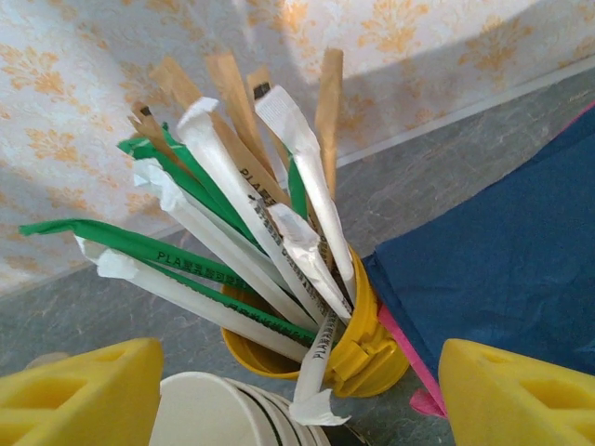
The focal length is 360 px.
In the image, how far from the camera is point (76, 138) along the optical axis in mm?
378

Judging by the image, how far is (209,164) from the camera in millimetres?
140

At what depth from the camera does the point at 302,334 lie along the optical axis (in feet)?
0.760

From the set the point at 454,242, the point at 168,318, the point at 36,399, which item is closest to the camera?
the point at 36,399

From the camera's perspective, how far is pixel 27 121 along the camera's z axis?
0.357m

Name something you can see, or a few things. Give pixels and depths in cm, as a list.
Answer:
- yellow straw holder (372, 343): 20.2 cm

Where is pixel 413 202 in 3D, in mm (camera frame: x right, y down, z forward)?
(100, -16, 324)

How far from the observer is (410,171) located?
34.1 cm

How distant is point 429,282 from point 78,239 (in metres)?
0.184

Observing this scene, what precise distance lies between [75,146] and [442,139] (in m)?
0.378

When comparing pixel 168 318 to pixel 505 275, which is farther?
pixel 168 318

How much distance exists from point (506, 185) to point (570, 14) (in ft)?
0.651

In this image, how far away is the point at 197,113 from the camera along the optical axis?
0.130 meters

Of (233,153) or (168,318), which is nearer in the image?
(233,153)

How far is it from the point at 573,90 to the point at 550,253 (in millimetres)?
195

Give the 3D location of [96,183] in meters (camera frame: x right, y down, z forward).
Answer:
(-0.249, -0.044, 0.438)

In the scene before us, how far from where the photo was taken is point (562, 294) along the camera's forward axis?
0.585 ft

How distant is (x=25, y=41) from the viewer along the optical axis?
0.292 m
